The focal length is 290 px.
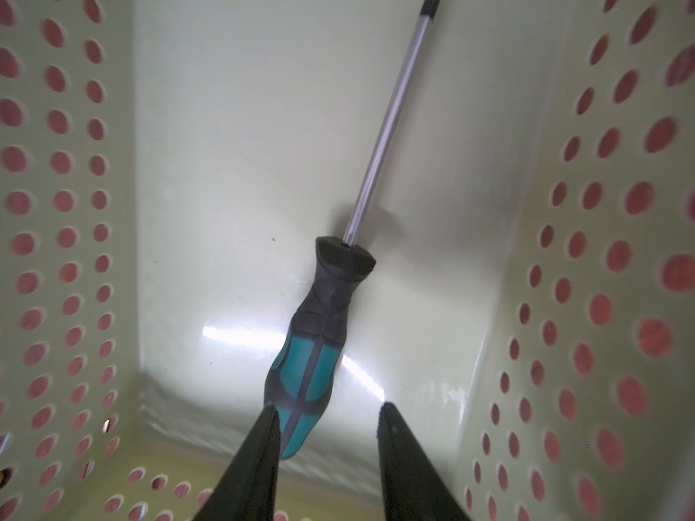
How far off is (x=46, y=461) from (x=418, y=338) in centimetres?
18.8

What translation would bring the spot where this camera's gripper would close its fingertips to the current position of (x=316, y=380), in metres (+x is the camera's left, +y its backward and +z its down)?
(0.008, -0.040, 0.003)

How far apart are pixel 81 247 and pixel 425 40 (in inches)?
6.60

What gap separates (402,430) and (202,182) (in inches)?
5.06

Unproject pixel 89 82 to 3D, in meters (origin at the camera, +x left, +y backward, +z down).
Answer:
(0.105, -0.112, -0.068)

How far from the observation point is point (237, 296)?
15.0 cm

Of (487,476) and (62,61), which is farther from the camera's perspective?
(487,476)

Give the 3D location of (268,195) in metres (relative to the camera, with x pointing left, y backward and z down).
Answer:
(0.038, -0.136, -0.029)

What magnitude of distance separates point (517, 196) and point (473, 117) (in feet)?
0.120

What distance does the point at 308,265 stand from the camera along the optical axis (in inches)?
5.61

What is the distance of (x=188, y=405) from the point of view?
6.76 inches

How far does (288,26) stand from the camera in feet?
0.388

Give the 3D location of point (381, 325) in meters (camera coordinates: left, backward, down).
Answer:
(-0.016, -0.148, 0.030)

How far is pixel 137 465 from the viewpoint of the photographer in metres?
0.166

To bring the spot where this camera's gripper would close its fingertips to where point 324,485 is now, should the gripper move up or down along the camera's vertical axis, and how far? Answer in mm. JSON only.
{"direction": "down", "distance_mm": 77}

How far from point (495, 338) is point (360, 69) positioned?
126mm

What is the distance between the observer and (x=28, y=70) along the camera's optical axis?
93mm

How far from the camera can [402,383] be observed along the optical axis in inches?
6.12

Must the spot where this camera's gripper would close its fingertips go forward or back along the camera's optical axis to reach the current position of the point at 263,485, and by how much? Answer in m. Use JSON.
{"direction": "back", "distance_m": 0.030}

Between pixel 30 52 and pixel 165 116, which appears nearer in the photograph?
pixel 30 52

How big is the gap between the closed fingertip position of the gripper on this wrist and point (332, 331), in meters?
0.043

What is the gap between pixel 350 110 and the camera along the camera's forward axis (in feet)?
0.408

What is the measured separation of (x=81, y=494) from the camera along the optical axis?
0.147 meters

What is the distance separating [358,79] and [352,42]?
1.3 cm
